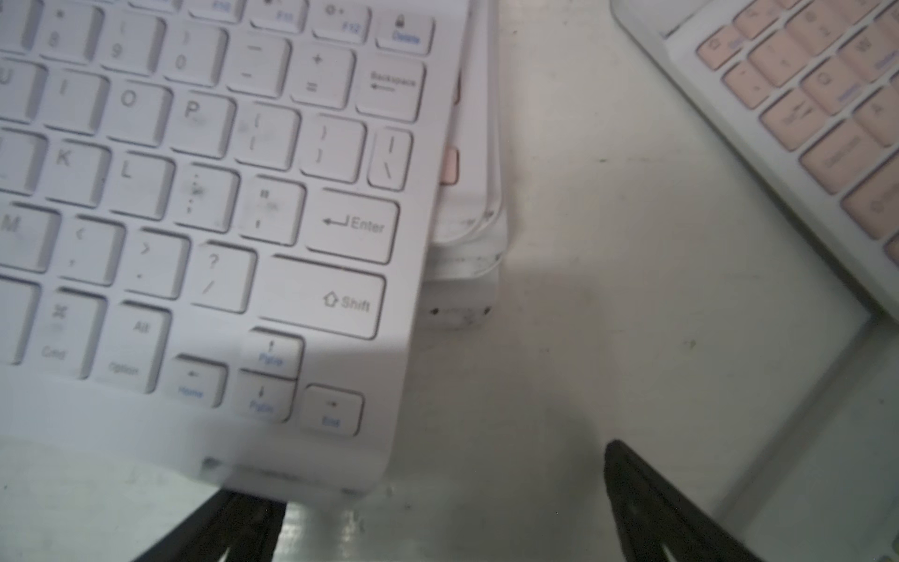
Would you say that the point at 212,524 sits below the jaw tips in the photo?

yes

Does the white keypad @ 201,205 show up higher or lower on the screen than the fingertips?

higher

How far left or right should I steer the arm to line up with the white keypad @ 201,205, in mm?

left by 69 mm

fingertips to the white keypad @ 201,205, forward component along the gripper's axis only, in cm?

2.3 cm

